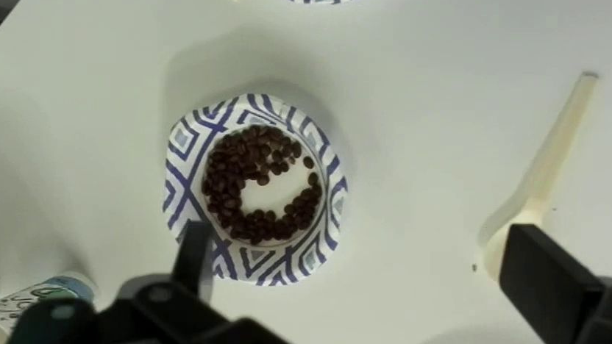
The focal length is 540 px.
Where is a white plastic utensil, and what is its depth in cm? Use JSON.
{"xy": [524, 207], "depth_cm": 36.5}
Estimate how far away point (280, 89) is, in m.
0.405
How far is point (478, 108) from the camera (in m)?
0.361
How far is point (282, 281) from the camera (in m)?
0.405
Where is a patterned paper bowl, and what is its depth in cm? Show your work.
Pixel: (272, 262)
Opposite edges: (249, 282), (262, 94)
Apparent span = sqrt((262 - 249)^2 + (282 - 94)^2) = 188 px
True span: about 14.4 cm
Distance from the camera = focal length * true span / apparent span = 540 * 14.4 / 188 = 41.4 cm
